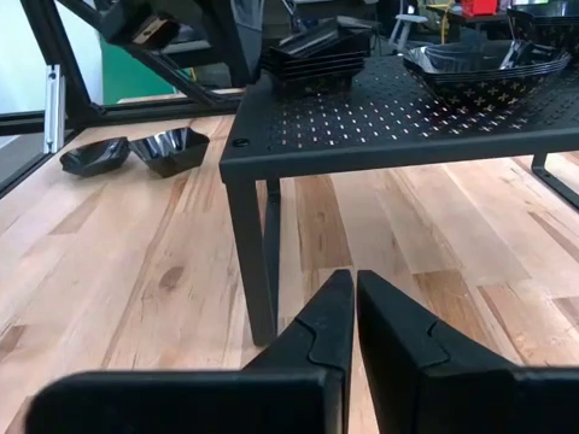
Question: Work out how far the spot at pixel 224,399 is from the camera's viewpoint. [inches]
Answer: 1.4 inches

Question: Check whether the distance from the camera to the spot at pixel 37,35 is below 10 inches. Write 1 for yes and 0 for no.
Answer: 0

Question: What's the depth to the spot at pixel 130,28 (inches)?
Answer: 12.1 inches

Question: depth of the spot at pixel 264,285
[inches]
Answer: 9.3 inches

